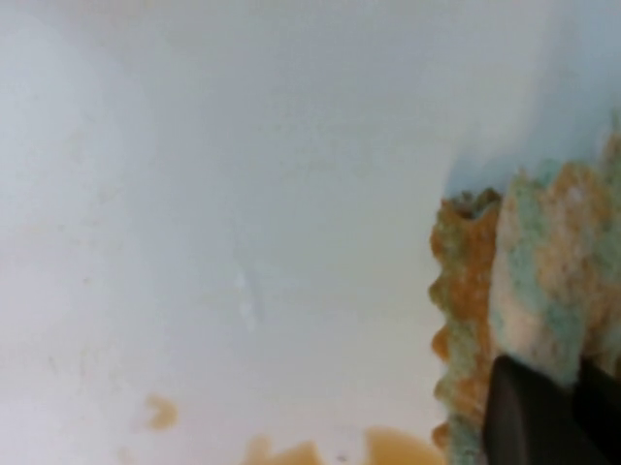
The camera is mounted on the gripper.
Tell me if the surface at column 118, row 233 is nearer to the camera than 8 cm. Answer in JSON.
Answer: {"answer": false}
Please report the distance between the lens and the surface at column 546, row 427. Report lengths in centimeters. Answer in JSON.
Answer: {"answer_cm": 8.7}
If I'm looking through this camera, how far away is the surface at column 406, row 422? Report lengths in centimeters. Answer in JSON.
Answer: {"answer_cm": 13.9}
Distance of the surface at column 76, row 417 from the lens? Report lengths in centimeters. Answer in JSON.
Answer: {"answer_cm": 15.3}
